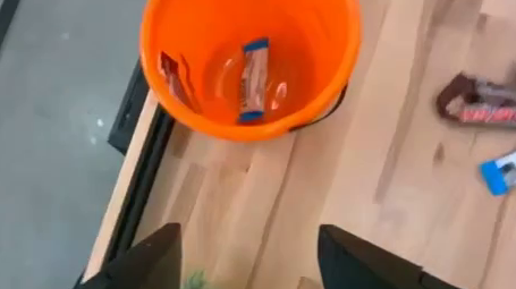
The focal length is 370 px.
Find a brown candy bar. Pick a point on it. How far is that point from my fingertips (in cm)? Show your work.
Where the fingertips would meet: at (251, 240), depth ≈ 11.0 cm
Brown candy bar: at (475, 102), depth ≈ 35.4 cm
Ahead = object depth - fingertip depth = 35.4 - 11.0 = 24.4 cm
Right of the fingertips ≈ 24.1 cm
Down from the fingertips ≈ -9.0 cm
Straight-line distance = √(ahead² + right² + down²) = √(24.4² + 24.1² + (-9.0)²) = 35.5 cm
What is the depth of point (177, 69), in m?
0.335
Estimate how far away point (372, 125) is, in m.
0.383
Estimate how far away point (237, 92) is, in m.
0.398
